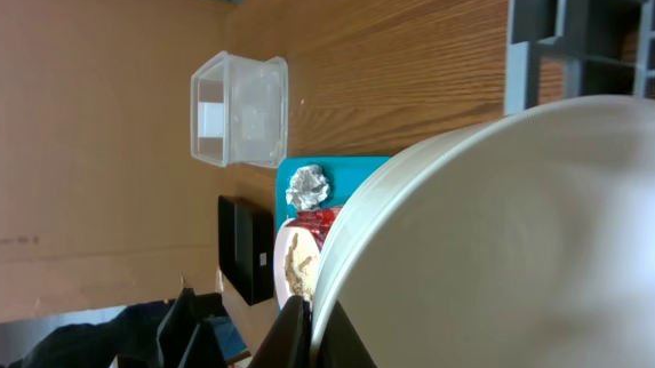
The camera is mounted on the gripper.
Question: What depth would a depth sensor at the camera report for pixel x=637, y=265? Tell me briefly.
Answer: Somewhere near 0.12m.

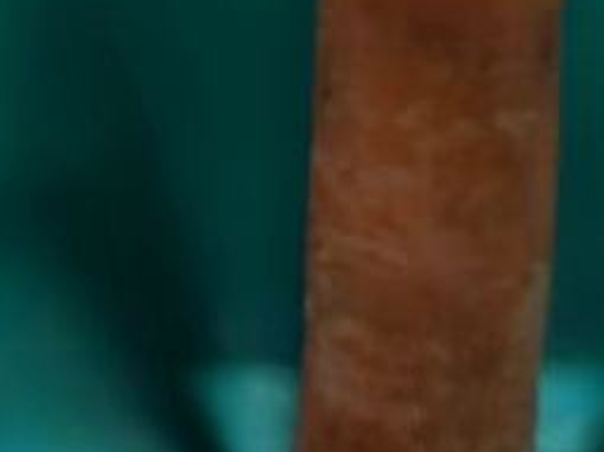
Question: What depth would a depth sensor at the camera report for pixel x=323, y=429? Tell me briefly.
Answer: Somewhere near 0.06m.

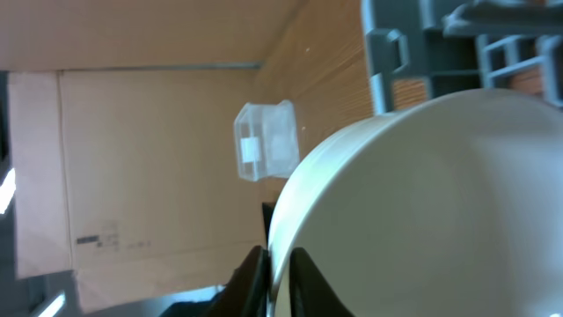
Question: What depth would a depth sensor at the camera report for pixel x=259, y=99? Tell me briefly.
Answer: Somewhere near 0.98m.

